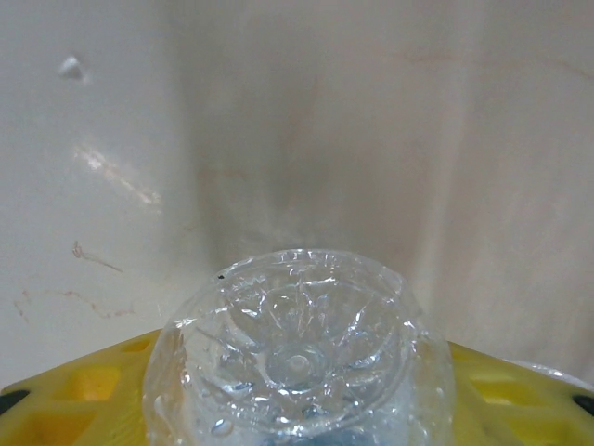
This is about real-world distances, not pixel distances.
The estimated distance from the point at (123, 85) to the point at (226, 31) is 0.029m.
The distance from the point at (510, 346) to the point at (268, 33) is 0.134m.
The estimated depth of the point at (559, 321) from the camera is 0.131m.
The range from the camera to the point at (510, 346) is 0.134m.
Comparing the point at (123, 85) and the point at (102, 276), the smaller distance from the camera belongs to the point at (123, 85).
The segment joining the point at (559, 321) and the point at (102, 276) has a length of 0.158m.
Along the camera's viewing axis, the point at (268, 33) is 0.089m out.
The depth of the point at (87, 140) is 0.096m.
